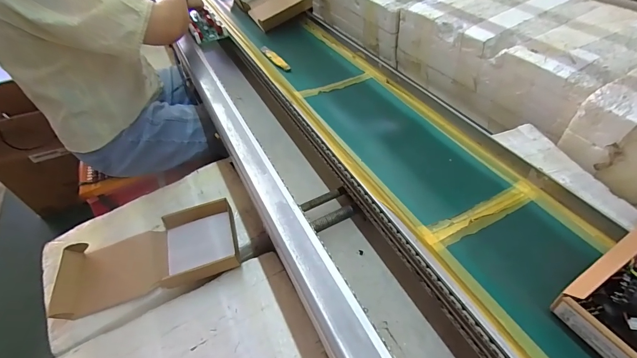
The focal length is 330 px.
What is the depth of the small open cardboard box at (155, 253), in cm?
66.5
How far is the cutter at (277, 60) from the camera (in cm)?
74.4
